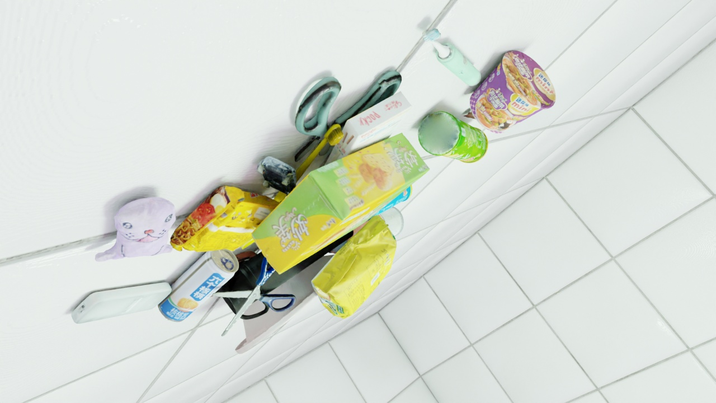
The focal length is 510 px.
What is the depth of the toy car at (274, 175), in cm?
63.9
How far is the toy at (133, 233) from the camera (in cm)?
54.7
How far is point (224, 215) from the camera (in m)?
0.639
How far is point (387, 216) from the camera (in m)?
1.030
